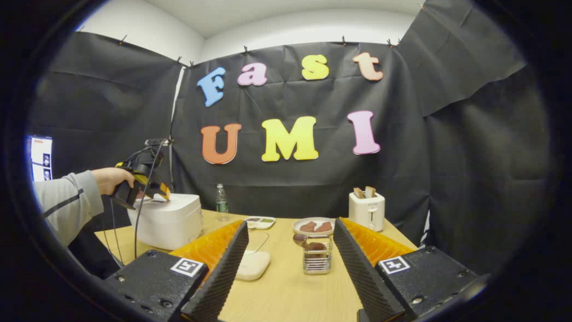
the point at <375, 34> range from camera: 1.188 m
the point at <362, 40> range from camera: 1.056 m
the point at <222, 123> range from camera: 1.155 m
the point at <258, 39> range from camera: 1.527 m
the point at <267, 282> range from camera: 0.353 m
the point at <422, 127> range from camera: 0.849 m
